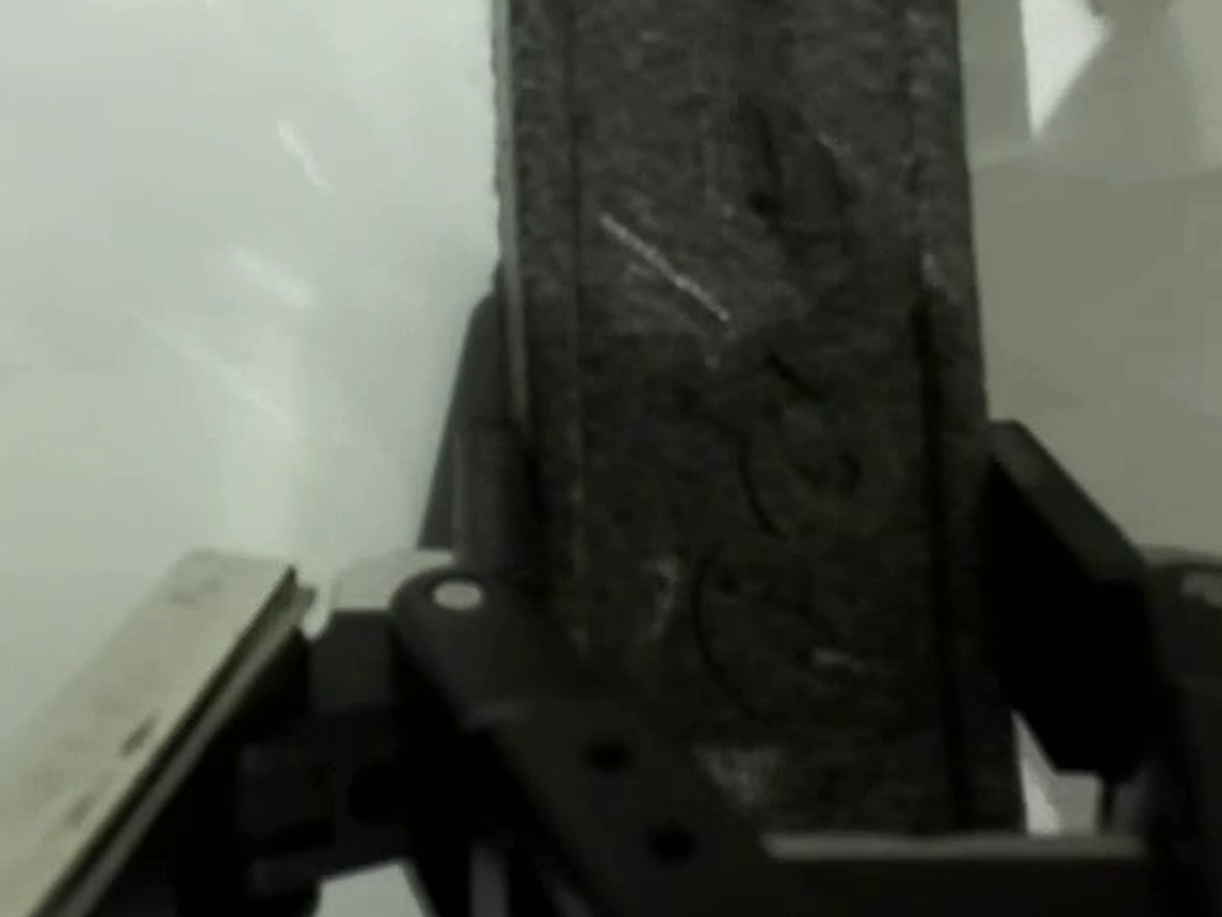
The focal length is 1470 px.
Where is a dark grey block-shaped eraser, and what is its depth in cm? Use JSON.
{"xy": [732, 171], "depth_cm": 16.6}
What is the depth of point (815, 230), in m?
0.165
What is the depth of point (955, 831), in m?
0.154
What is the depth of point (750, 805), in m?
0.156
